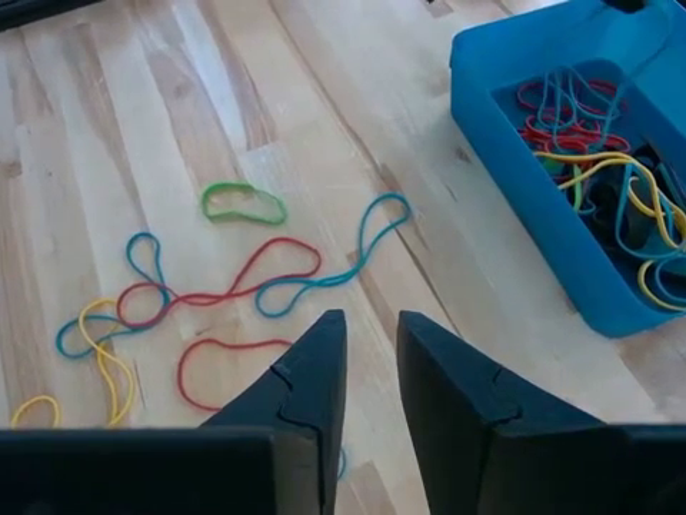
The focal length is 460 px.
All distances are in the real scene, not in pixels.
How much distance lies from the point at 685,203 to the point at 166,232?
38.8cm

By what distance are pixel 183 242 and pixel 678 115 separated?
1.372ft

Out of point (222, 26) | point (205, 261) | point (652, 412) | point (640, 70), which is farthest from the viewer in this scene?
point (222, 26)

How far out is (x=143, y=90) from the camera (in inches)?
17.35

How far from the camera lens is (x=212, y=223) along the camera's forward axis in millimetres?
366

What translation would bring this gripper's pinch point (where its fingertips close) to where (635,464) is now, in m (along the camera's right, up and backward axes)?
(0.015, 0.002, 0.072)

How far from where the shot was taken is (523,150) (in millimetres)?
308

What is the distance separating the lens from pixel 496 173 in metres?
0.36

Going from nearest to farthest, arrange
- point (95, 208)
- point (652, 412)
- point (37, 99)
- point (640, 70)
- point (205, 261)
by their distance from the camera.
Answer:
point (652, 412) < point (205, 261) < point (95, 208) < point (640, 70) < point (37, 99)

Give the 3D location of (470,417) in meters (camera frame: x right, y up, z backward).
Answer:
(0.018, -0.023, -0.067)

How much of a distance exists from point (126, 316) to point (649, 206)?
37.4 centimetres

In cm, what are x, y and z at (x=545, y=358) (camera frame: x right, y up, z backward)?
(13.3, -6.7, -30.9)

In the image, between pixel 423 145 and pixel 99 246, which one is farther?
pixel 423 145

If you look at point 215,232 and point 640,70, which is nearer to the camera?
point 215,232

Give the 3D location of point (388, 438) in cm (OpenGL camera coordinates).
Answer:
(2.8, -11.2, -28.9)

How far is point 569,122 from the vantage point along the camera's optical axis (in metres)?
0.39

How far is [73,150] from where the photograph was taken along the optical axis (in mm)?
409

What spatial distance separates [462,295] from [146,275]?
23.3 centimetres

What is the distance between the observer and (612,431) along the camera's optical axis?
0.04m

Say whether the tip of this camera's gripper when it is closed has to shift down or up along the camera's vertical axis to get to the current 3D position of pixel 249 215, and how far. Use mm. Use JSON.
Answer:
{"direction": "up", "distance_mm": 51}

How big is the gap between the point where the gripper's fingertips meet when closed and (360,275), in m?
0.23

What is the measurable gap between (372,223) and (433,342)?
0.28m

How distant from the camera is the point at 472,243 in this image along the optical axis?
1.150 feet

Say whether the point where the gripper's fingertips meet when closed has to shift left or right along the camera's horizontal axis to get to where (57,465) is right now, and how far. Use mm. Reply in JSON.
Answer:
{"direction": "left", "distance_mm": 30}

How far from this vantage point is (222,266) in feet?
1.14

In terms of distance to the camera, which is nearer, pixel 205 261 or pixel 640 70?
pixel 205 261

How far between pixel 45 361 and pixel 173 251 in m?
0.12
